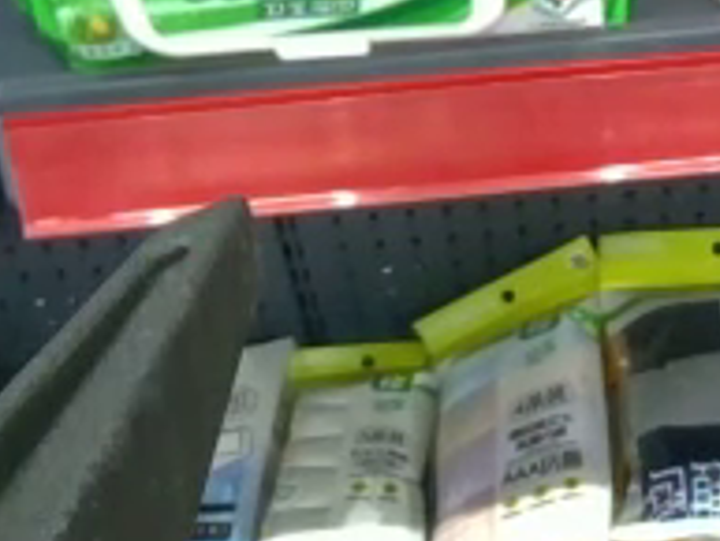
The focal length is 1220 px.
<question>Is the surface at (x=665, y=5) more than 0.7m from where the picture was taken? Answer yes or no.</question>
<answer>no</answer>
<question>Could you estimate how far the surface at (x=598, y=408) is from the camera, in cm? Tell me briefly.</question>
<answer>Relative to the camera, the surface at (x=598, y=408) sits at a depth of 71.2cm.</answer>
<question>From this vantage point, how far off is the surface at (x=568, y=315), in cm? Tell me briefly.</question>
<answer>In camera coordinates, the surface at (x=568, y=315) has a depth of 74.9cm.</answer>
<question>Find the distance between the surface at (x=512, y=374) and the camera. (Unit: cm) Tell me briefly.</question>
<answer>The camera is separated from the surface at (x=512, y=374) by 74.7cm.</answer>
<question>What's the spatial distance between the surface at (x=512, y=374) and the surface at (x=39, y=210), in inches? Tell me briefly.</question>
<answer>The distance of the surface at (x=512, y=374) from the surface at (x=39, y=210) is about 14.9in.</answer>
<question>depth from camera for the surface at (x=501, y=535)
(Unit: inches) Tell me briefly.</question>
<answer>Relative to the camera, the surface at (x=501, y=535) sits at a depth of 27.1in.</answer>
